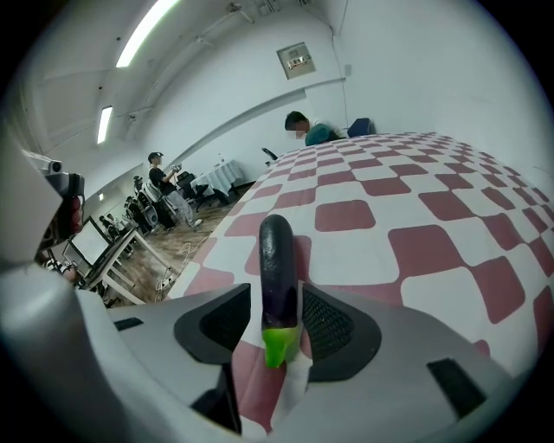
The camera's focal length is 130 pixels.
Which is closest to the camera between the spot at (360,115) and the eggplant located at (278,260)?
The eggplant located at (278,260).
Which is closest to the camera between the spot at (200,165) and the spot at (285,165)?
The spot at (285,165).
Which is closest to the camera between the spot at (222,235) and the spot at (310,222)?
The spot at (310,222).
